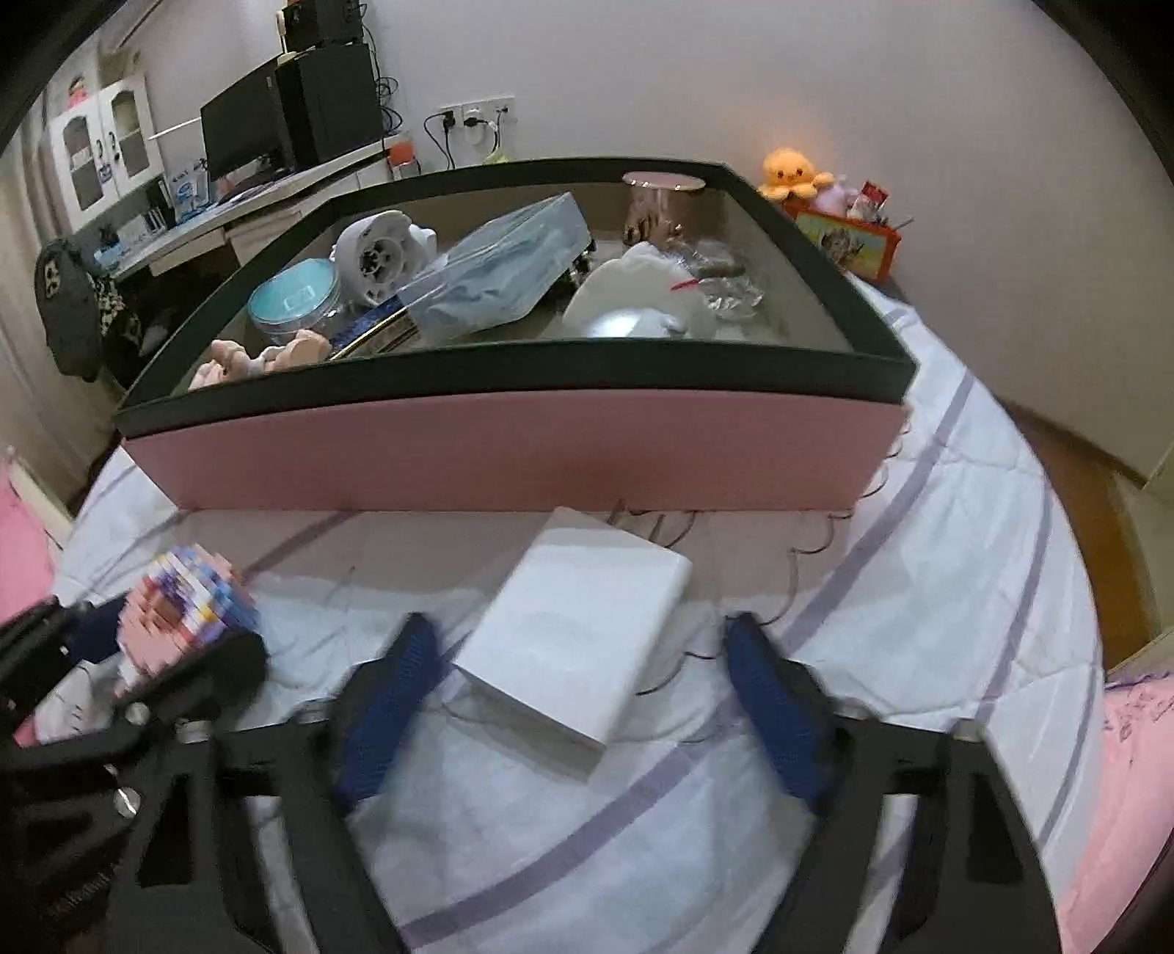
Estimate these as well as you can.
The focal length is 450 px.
In this image, is the white box narrower than 1.5 cm? True or false?
Answer: False.
Please tell me the depth of the white box as seen from the camera. (Unit: centimeters)
Answer: 9.6 cm.
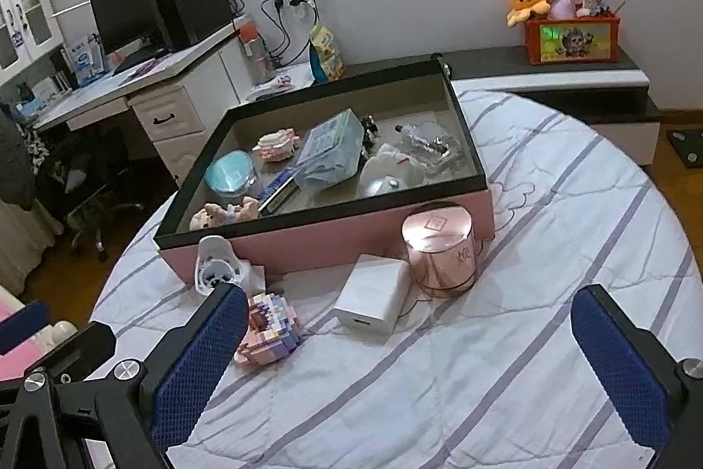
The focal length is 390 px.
In this image, is the rose-gold tin narrower than 3.3 cm? True or false?
Answer: False.
Please tell me the depth of the rose-gold tin as seen from the camera. (Unit: centimeters)
Answer: 23.4 cm.
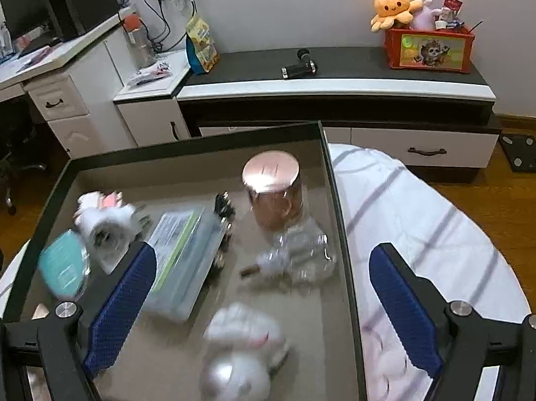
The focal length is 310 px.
In this image, is the rose-gold round jar narrower than 6 cm? True or false?
Answer: True.
Please tell me the depth of the rose-gold round jar as seen from the camera. (Unit: centimeters)
Answer: 24.0 cm.
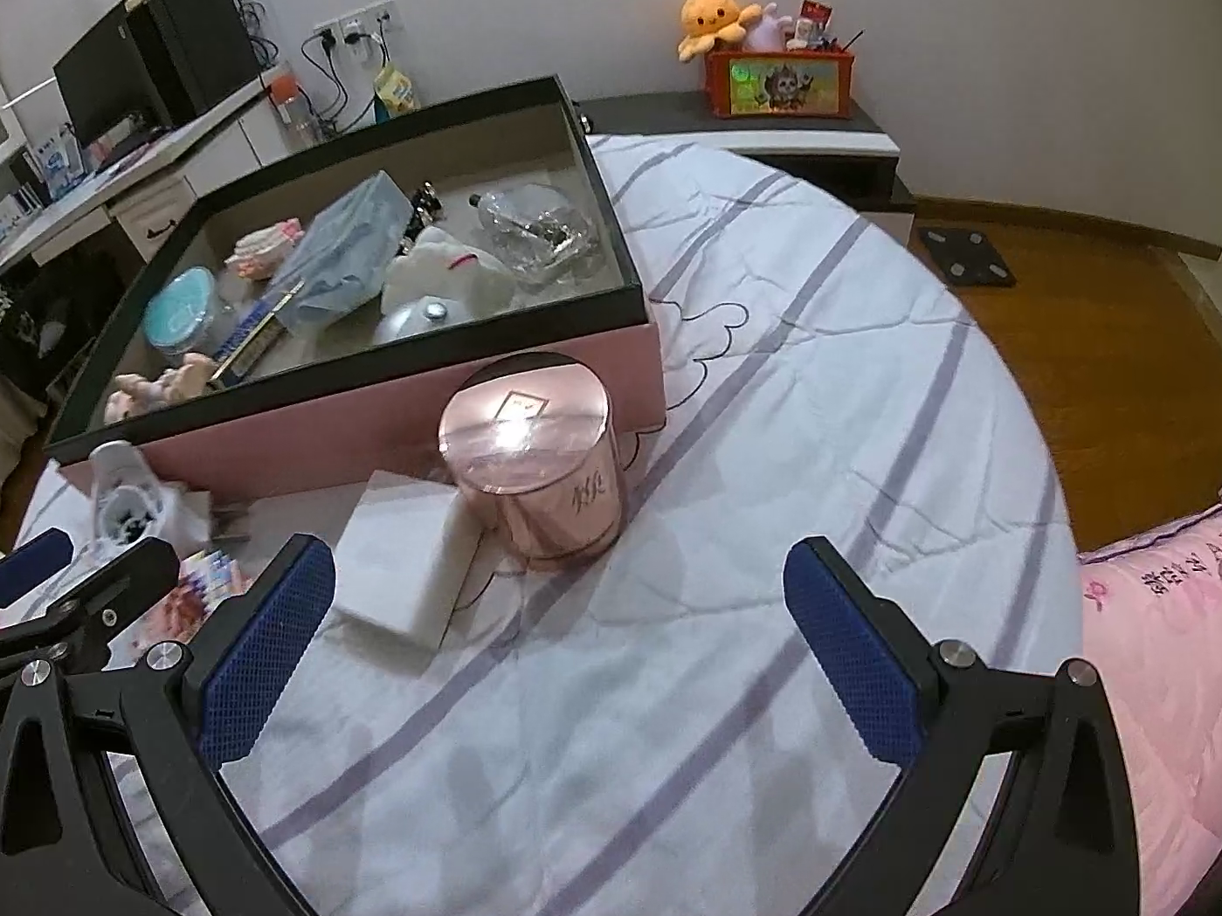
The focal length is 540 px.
Please tell me the depth of the rose-gold tin as seen from the camera. (Unit: centimeters)
Answer: 13.3 cm.
